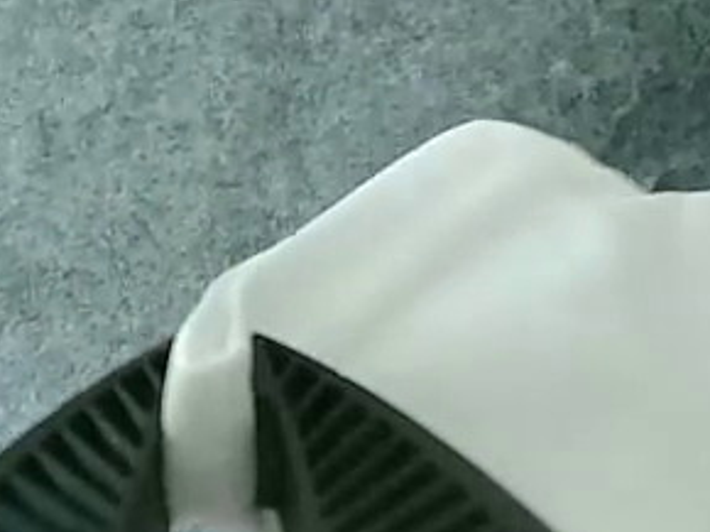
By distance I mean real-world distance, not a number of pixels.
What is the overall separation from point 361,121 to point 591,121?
0.202 ft

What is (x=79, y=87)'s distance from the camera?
321mm

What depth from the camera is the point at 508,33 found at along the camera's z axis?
0.986 ft

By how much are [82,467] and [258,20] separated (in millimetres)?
223

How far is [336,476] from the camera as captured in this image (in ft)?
0.36

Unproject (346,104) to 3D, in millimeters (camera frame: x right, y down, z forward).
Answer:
(-2, -45, 306)

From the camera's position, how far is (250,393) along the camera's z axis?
12.5 centimetres

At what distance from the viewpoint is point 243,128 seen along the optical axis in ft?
1.02

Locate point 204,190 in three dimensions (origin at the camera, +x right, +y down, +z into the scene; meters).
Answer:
(-0.043, -0.021, 0.311)

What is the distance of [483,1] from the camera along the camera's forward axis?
30.3 centimetres

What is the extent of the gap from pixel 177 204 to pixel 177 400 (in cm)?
19.6

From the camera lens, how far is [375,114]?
0.999 feet

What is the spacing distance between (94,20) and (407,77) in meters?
0.10

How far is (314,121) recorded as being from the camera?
0.31 metres

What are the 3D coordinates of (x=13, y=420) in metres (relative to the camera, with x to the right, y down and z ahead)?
(-0.097, 0.044, 0.314)

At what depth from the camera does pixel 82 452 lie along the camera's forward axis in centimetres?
11.0

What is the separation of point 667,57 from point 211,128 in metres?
0.12
